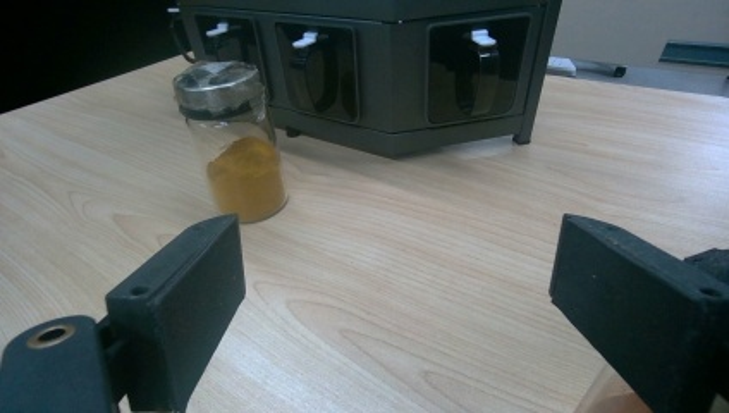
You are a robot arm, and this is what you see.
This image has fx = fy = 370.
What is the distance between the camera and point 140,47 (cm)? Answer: 106.9 centimetres
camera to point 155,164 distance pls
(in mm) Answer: 370 millimetres
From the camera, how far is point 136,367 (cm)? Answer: 6.4 centimetres
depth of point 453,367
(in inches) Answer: 7.5 inches
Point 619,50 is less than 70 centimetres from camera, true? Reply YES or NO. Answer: NO
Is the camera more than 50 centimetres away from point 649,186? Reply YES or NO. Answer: NO
